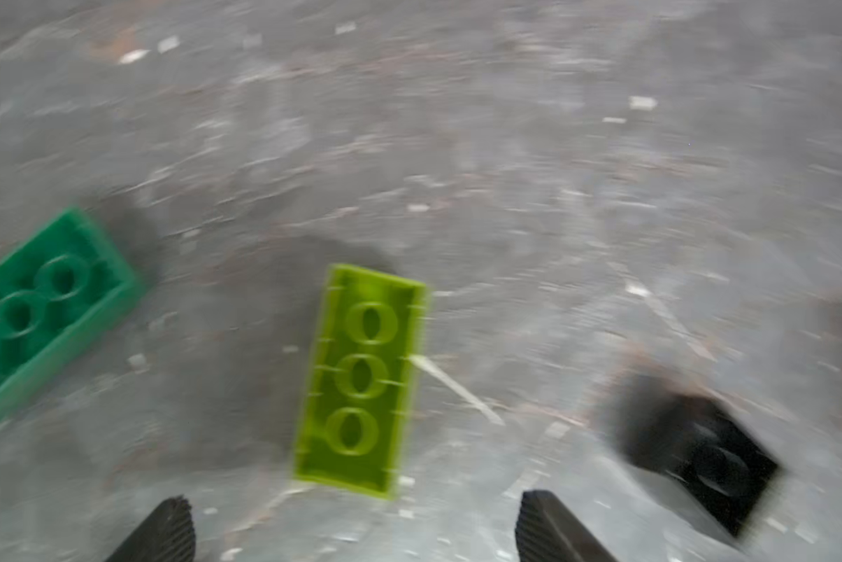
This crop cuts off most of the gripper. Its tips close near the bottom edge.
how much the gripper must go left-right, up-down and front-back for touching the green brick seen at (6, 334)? Left by 11 cm; up by 0 cm; forward by 6 cm
